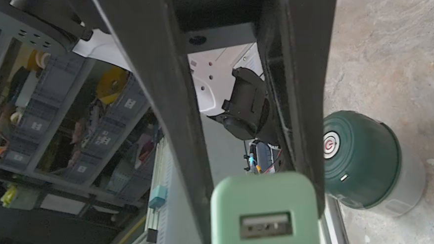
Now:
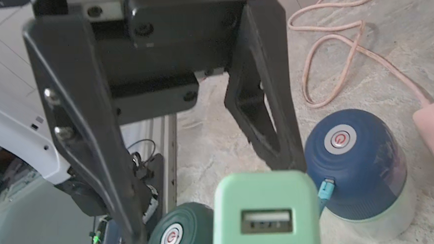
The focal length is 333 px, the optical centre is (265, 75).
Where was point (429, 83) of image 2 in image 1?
out of view
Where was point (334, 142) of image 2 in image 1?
out of view
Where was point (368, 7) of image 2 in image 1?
out of view
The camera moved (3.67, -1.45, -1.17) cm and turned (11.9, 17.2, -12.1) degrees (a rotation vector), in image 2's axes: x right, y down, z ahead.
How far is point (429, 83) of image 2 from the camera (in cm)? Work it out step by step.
Same point in image 1: out of view, so can't triangulate
Depth by eye ≈ 43.1 cm
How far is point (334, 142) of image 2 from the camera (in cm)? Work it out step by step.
Same point in image 1: out of view, so can't triangulate
Depth by eye ≈ 30.1 cm
